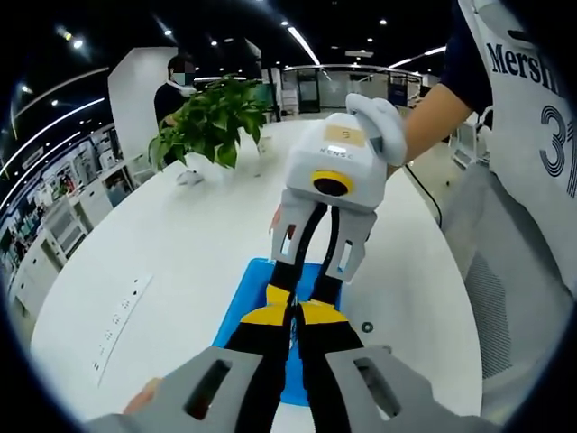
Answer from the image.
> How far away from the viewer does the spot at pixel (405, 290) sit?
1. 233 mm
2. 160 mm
1
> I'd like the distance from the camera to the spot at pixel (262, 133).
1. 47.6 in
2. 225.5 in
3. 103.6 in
1
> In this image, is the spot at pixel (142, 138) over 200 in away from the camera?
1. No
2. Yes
1
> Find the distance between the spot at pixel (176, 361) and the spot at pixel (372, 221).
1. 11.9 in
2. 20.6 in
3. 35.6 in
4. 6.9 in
1
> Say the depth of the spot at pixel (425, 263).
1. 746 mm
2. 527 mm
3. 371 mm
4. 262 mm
4
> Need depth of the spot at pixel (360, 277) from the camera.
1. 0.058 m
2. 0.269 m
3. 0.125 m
2
